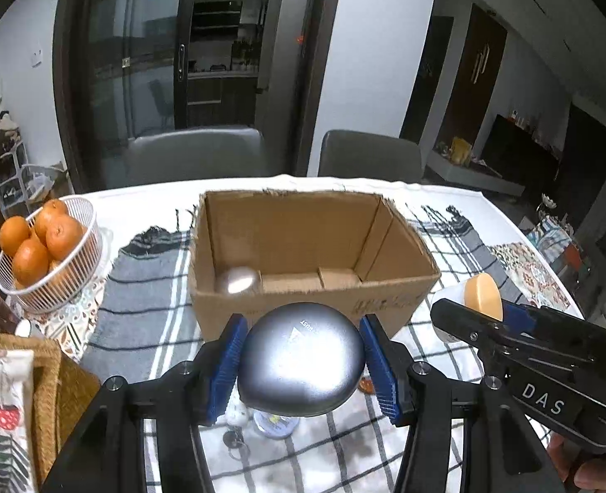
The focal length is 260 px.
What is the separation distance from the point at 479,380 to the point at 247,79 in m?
3.349

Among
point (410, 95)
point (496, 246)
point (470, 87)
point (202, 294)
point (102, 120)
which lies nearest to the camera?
point (202, 294)

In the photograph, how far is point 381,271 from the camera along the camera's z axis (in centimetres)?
33.8

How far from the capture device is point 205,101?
262.7 centimetres

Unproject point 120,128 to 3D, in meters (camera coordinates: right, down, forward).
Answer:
(-1.073, -0.708, 1.107)

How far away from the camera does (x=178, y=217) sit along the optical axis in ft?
1.508

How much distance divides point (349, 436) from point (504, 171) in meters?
3.698

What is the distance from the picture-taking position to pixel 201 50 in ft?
7.833

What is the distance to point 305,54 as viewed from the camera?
1.150 meters

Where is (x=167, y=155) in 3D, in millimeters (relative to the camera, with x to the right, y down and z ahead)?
(-332, -227, 539)

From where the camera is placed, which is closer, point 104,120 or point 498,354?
point 498,354

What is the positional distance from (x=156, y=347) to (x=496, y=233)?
2.887 feet

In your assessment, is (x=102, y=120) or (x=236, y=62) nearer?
(x=102, y=120)

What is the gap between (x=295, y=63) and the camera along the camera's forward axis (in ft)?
4.100

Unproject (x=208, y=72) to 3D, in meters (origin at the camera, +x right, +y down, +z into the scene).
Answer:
(-1.142, -2.118, 2.413)

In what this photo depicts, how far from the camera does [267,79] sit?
4.232ft

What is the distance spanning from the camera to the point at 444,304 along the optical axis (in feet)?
0.437

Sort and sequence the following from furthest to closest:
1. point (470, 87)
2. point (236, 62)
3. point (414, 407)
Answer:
point (236, 62) > point (470, 87) > point (414, 407)

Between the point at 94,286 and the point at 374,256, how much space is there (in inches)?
17.60

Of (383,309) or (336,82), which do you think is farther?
(336,82)

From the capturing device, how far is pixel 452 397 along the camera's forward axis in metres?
0.062

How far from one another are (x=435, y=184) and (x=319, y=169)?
7.581ft

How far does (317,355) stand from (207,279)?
199 mm
